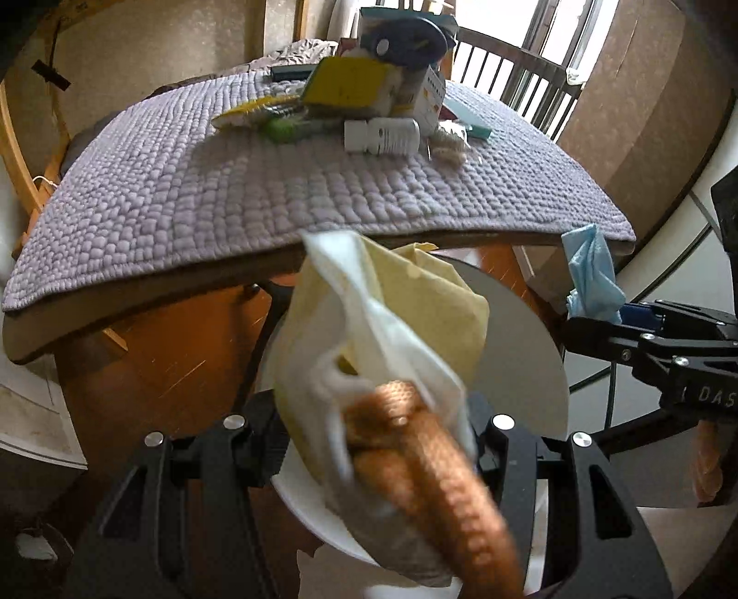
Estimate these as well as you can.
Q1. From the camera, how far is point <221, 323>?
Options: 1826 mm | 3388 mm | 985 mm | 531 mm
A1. 985 mm

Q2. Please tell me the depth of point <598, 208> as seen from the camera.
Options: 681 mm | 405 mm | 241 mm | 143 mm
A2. 241 mm

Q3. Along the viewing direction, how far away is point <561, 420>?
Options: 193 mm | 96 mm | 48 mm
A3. 193 mm

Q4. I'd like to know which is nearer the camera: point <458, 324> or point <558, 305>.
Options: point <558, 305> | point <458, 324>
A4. point <458, 324>

